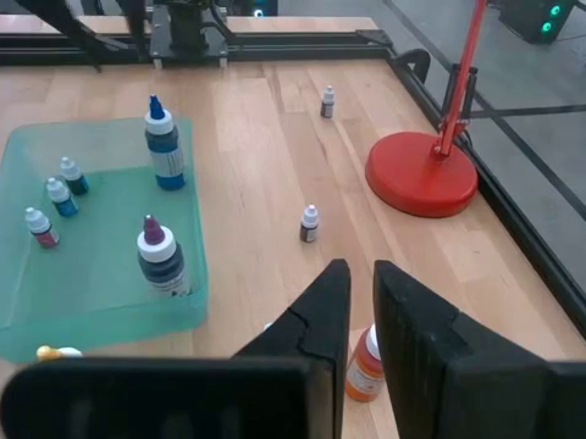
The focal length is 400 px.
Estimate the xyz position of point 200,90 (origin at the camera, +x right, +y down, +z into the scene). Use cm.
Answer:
(-14.5, -20.4, 64.2)

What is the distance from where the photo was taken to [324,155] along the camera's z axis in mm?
552

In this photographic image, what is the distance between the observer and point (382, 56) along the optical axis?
0.76 metres

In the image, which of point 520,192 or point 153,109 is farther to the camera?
point 520,192

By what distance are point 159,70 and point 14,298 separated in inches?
17.28

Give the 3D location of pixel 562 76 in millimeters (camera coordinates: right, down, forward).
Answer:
(2061, -1099, 2890)

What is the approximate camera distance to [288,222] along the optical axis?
0.47 metres

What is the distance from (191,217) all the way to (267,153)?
14.9 centimetres

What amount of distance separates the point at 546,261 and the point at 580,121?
106.14 inches

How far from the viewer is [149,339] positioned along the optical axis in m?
0.36

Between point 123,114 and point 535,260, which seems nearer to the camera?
point 535,260

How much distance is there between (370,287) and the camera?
16.12 inches

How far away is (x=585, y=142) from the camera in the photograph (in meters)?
2.31

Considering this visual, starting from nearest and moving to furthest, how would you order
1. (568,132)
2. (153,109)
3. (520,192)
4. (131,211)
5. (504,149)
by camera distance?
(153,109) < (131,211) < (520,192) < (504,149) < (568,132)

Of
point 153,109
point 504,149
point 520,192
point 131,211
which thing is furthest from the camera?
point 504,149

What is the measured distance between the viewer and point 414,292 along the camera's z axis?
81 millimetres

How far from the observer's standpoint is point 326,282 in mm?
90

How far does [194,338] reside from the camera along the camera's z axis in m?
0.36

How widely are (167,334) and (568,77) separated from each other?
355.8 centimetres

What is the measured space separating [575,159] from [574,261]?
33.21 inches

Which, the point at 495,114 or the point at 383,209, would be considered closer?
the point at 383,209

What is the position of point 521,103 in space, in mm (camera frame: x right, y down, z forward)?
(1537, -783, 2559)

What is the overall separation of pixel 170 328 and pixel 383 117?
45.2 centimetres
